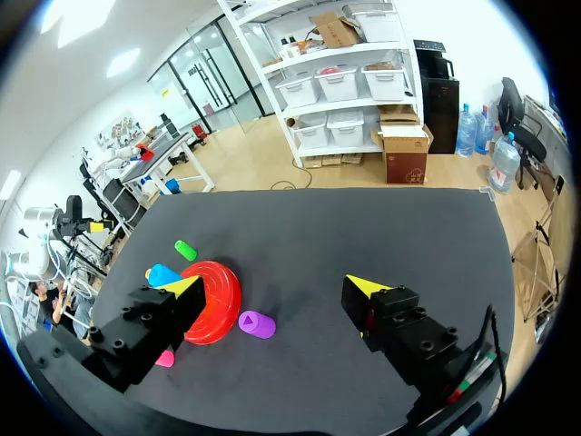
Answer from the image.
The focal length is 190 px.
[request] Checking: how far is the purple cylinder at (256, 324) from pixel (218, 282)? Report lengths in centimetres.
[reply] Around 13.2 cm.
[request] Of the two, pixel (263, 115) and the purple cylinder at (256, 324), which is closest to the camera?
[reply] The purple cylinder at (256, 324).
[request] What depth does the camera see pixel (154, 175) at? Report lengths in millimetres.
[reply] Around 1645 mm.
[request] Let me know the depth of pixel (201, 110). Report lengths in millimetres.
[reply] Around 3912 mm.
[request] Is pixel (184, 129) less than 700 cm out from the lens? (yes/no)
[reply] Yes.
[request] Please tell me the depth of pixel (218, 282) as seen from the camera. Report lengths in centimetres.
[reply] Around 31.6 cm.
